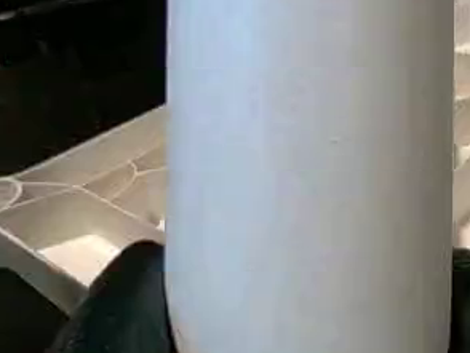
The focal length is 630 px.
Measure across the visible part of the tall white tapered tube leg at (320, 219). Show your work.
Physical span ≈ 3.9 cm
Opposite edges: (168, 218), (450, 221)
Span in the image = √((450 − 168)² + (221 − 218)²) = 282 px
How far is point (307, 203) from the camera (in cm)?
7.7
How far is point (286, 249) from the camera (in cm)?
7.7
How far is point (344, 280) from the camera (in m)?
0.077
